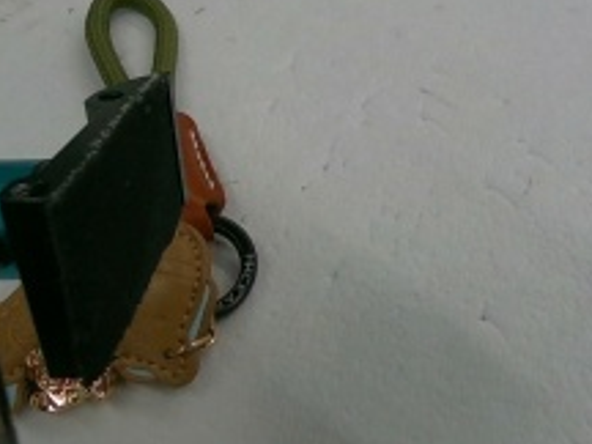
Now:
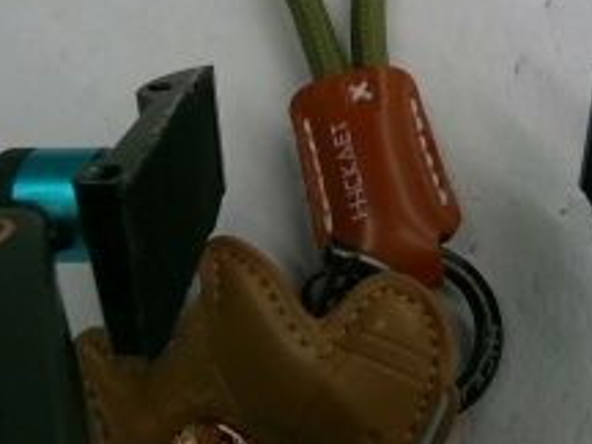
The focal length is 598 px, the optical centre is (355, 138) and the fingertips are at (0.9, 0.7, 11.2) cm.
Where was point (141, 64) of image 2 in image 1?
[2, 142]
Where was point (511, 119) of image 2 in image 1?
[267, 138]
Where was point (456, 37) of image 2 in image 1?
[229, 93]
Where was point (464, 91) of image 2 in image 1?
[234, 125]
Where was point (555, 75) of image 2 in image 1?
[296, 108]
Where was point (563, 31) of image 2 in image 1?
[302, 81]
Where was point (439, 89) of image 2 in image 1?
[217, 125]
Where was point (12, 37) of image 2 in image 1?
out of view
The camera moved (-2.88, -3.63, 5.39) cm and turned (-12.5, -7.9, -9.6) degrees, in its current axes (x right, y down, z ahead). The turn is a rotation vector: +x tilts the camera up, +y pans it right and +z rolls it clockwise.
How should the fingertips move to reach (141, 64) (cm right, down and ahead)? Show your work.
Same point in image 1: (2, 142)
Lens distortion: small
Corrected for the turn = (2, 142) rotated by (12.5, 7.9, 9.6) degrees = (111, -37)
Parallax in y = -37 - 64 = -101 px
Pixels from centre = -37 - 138 = -175 px
Depth = (focal length * move down - pixels from centre * move ahead) / parallax = (598 * (-3.63) - (-175) * 5.39) / (-101) = (-2170.74 - (-943.25)) / (-101) = -1227.49 / (-101) = 12.2 cm
Right of the camera = (x - centre x) * depth / focal length = (141 - 355) * 12.2 / 598 = -4.4 cm
Down from the camera = (y - centre y) * depth / focal length = (64 - 138) * 12.2 / 598 = -1.5 cm
From the fingertips = (right, down, depth) - fingertips = (-4.4, -1.5, 12.2) - (0.9, 0.7, 11.2) = (-5.3, -2.2, 1.0) cm
Between the fingers? no
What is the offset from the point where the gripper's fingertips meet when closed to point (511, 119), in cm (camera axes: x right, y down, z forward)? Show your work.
Same point in image 1: (267, 138)
Lens distortion: small
Corrected for the turn = (267, 138) rotated by (12.5, 7.9, 9.6) degrees = (361, -2)
Parallax in x = 361 - 511 = -150 px
Pixels from centre = 361 - 355 = 6 px
Depth = (focal length * move right - pixels from centre * move ahead) / parallax = (598 * (-2.88) - 6 * 5.39) / (-150) = (-1722.24 - 32.34) / (-150) = -1754.58 / (-150) = 11.7 cm
Right of the camera = (x - centre x) * depth / focal length = (511 - 355) * 11.7 / 598 = 3.1 cm
Down from the camera = (y - centre y) * depth / focal length = (119 - 138) * 11.7 / 598 = -0.4 cm
From the fingertips = (right, down, depth) - fingertips = (3.1, -0.4, 11.7) - (0.9, 0.7, 11.2) = (2.2, -1.1, 0.5) cm
Between the fingers? maybe
